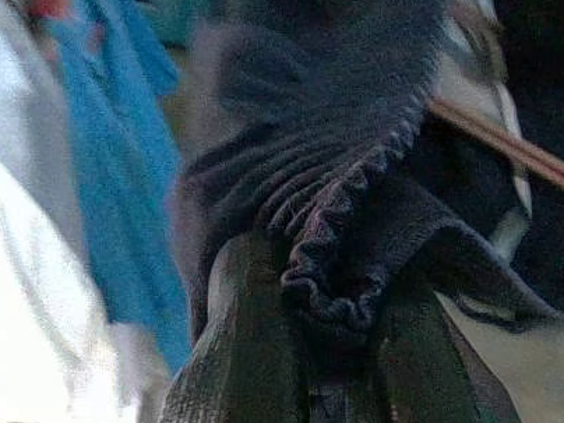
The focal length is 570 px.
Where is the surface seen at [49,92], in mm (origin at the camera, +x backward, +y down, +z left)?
(-617, -130, 255)

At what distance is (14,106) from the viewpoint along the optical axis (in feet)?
2.030

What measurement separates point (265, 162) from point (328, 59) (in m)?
0.038

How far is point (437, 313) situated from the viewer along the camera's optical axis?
0.069m

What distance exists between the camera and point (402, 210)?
0.265ft

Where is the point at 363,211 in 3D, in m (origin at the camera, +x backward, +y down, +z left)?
(-0.081, 0.000, -0.012)

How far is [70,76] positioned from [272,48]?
0.538 meters

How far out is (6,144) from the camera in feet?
2.076

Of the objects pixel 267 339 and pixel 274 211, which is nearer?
pixel 267 339

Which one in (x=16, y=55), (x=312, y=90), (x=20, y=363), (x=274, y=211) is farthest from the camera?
(x=20, y=363)

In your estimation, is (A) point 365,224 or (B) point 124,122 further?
(B) point 124,122

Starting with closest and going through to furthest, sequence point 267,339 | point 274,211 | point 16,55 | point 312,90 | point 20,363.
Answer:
point 267,339, point 274,211, point 312,90, point 16,55, point 20,363

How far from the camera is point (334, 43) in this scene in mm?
134

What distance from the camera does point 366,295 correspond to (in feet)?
0.228

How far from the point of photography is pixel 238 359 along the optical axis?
0.063 meters

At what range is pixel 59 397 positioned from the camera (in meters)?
0.763

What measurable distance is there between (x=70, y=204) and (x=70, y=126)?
9.1 centimetres

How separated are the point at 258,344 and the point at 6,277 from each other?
0.715 metres

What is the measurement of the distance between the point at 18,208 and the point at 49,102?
0.136m

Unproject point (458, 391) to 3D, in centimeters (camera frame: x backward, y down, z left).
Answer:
(-6.1, 2.0, -1.9)

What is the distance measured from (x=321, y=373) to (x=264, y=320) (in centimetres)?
1.2

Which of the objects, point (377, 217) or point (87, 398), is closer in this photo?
point (377, 217)

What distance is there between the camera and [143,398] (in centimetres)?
78.2
